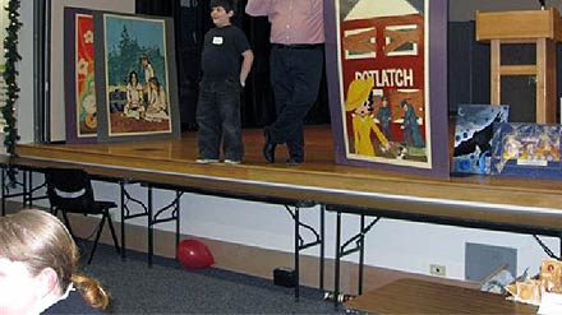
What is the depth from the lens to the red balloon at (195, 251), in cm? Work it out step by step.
Edge pixels: (177, 256), (213, 256)
Real span across the line of sight ≈ 24.8 cm
Apparent span = 213 - 177 = 36 px
Focal length ≈ 680 px
Distance from the camera = focal length · real span / apparent span = 680 · 24.8 / 36 = 468.4 cm
